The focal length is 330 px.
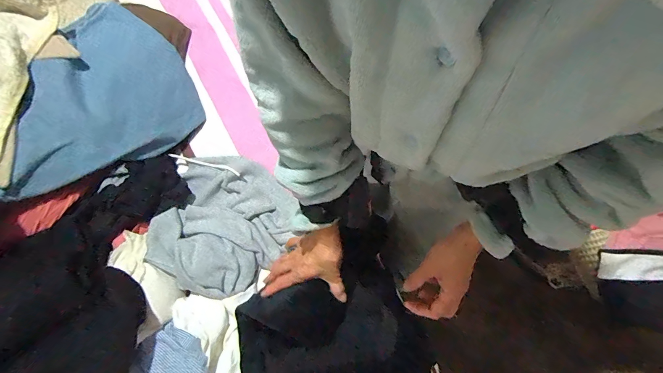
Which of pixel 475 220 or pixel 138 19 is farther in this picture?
pixel 138 19

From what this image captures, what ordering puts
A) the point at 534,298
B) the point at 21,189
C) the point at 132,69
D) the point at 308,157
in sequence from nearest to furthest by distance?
the point at 308,157 < the point at 21,189 < the point at 132,69 < the point at 534,298

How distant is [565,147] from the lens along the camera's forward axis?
8.59 inches

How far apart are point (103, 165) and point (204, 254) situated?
0.23m

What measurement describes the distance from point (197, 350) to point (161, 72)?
21.25 inches

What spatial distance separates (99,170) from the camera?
572 mm

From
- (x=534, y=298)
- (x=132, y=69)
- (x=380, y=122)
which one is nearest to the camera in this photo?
(x=380, y=122)

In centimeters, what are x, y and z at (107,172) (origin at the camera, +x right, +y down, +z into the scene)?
(-39.2, -2.5, 58.1)

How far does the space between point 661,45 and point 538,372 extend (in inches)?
55.74

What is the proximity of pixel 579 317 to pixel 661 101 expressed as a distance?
136.1 centimetres

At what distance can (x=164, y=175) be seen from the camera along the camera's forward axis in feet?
2.12

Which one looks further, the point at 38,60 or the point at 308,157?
the point at 38,60

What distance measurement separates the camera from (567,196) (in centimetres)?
33.0

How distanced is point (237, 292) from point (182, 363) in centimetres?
13.2

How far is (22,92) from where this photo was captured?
52.0cm

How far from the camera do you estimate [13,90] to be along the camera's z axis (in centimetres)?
51.1

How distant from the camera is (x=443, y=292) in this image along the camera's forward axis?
0.43m

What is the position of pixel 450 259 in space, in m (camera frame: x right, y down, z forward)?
(0.151, 0.093, 0.422)

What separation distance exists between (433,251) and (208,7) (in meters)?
0.79

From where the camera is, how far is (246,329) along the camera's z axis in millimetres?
557

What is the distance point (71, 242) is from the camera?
0.54m

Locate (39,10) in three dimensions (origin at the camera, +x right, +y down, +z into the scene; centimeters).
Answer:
(-51.3, -30.9, 58.2)

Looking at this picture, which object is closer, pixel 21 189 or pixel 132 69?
pixel 21 189
